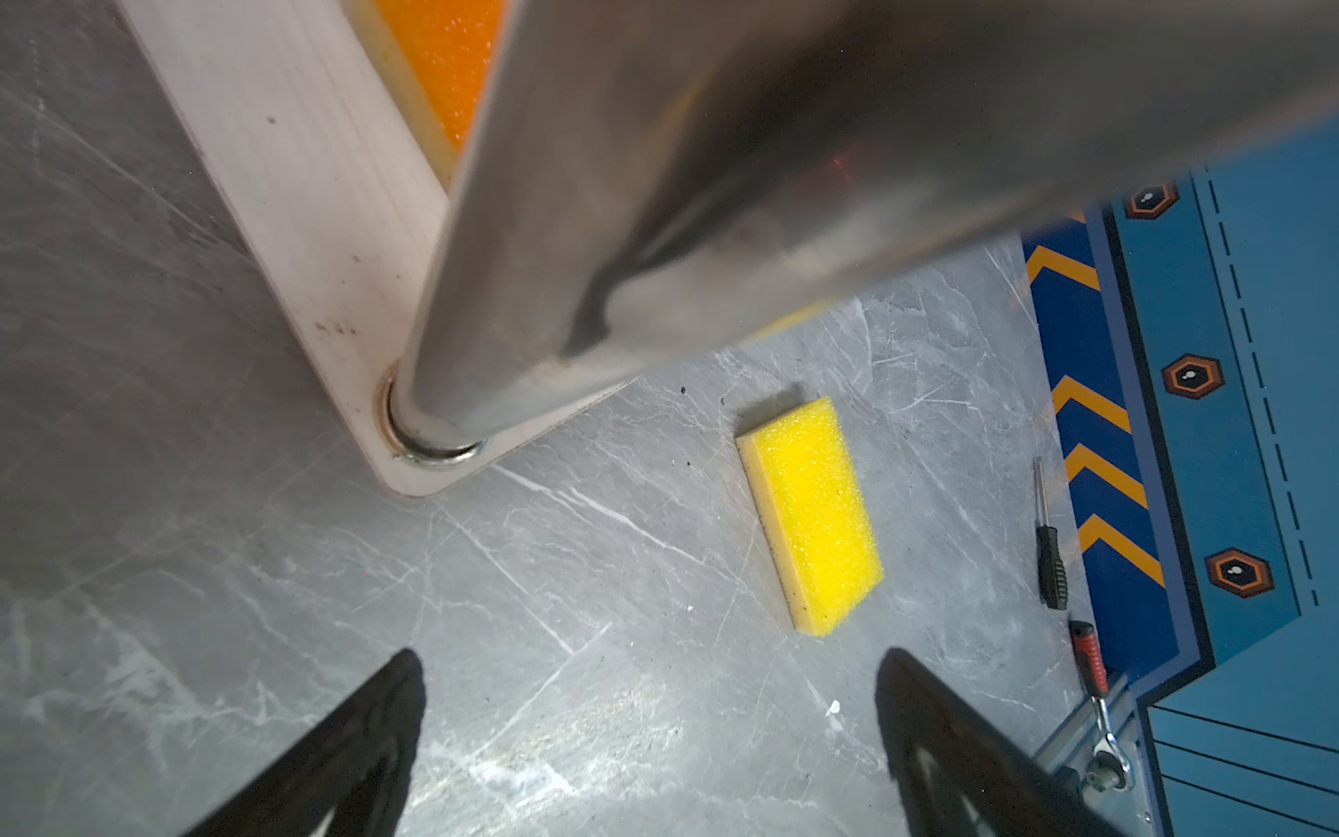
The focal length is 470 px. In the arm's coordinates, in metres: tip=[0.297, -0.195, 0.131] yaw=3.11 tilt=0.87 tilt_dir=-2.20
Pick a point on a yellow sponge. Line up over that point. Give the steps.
Yellow sponge: pixel (797, 460)
Going straight down, the gripper lands at: (491, 599)
Gap right in the image ≈ 0.170 m
Gap up in the image ≈ 0.062 m
Image right, in the arm's axes = (cos(yaw), sin(yaw)) = (cos(3.11), sin(3.11)) = (-1.000, 0.032)
Image up, in the arm's axes = (-sin(yaw), cos(yaw)) = (-0.032, -1.000)
Move = gap right × image right + gap up × image up = 0.170 × (-1.000, 0.032) + 0.062 × (-0.032, -1.000) = (-0.172, -0.057) m
New position = tip + move = (0.297, -0.195) + (-0.172, -0.057) = (0.125, -0.252) m
Distance to move = √((-0.172)² + (-0.057)²) = 0.181 m
Lined up before moving (within 0.02 m)? 0.181 ≥ 0.02, so no
